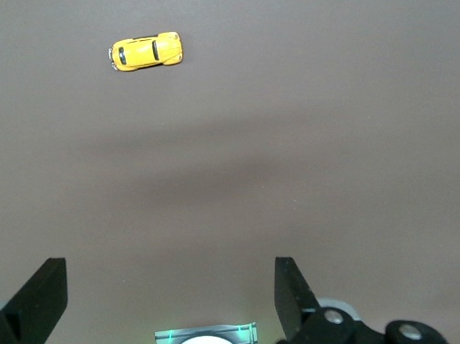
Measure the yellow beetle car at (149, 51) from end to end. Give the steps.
Actual size ≈ 10.9 cm
Edges: (110, 58), (181, 46)
Size in the image = √((181 - 110)² + (58 - 46)²) = 72 px
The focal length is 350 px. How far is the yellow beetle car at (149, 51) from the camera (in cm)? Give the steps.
Distance from the camera = focal length · actual size / size in the image = 350 · 10.9 / 72 = 53.0 cm
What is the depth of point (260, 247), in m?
0.627
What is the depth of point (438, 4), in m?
0.528
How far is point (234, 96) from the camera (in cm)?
56.1
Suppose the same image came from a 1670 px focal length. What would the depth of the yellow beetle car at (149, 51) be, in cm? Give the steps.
Distance from the camera = focal length · actual size / size in the image = 1670 · 10.9 / 72 = 252.8 cm
